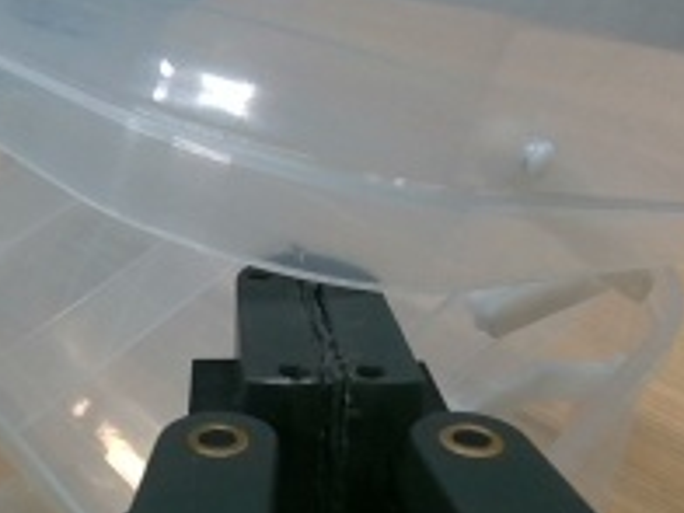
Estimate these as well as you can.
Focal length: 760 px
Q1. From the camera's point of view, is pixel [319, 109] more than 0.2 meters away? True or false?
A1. false

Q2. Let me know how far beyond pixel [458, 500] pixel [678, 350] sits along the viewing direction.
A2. 0.266 meters

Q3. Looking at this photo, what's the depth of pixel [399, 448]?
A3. 0.084 meters

